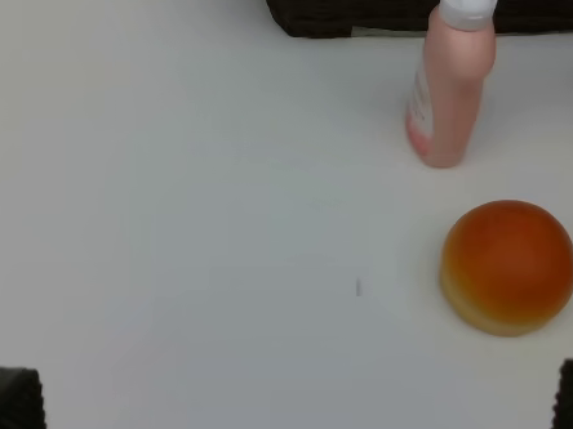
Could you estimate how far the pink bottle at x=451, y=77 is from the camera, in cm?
42.1
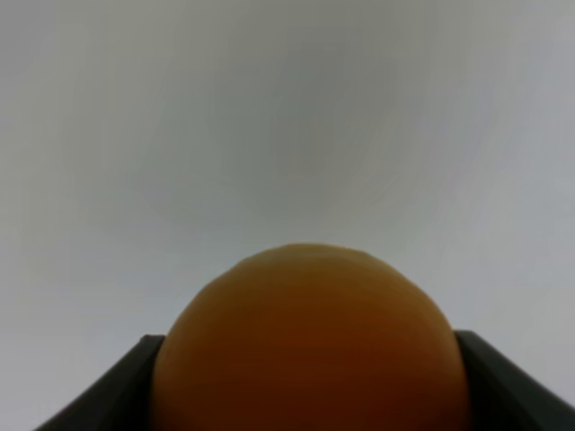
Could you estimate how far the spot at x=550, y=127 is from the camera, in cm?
18.1
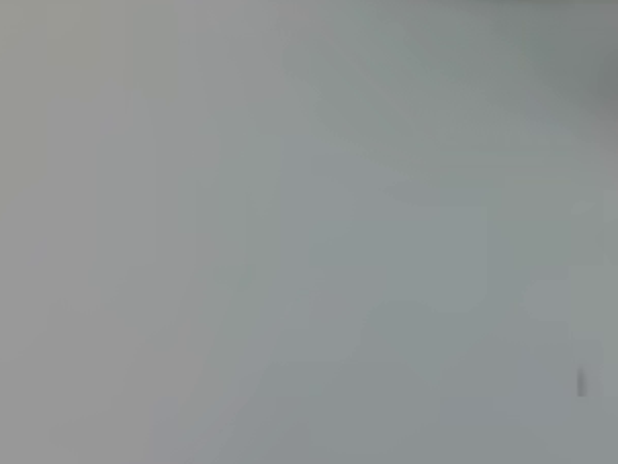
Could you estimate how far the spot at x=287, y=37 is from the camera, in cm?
52.7
